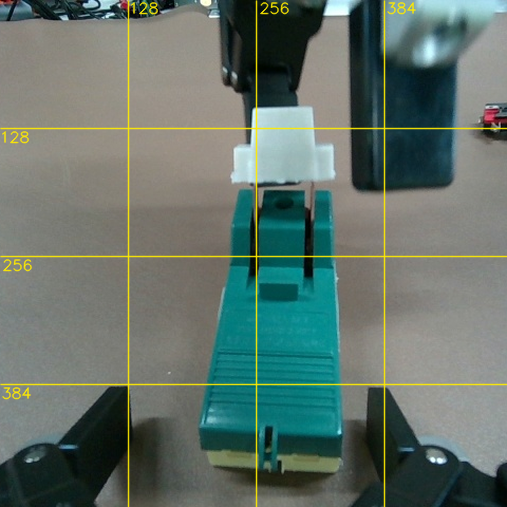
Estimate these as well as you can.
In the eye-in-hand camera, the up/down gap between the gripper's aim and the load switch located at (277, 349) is 3 cm up.
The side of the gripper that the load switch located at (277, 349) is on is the right.
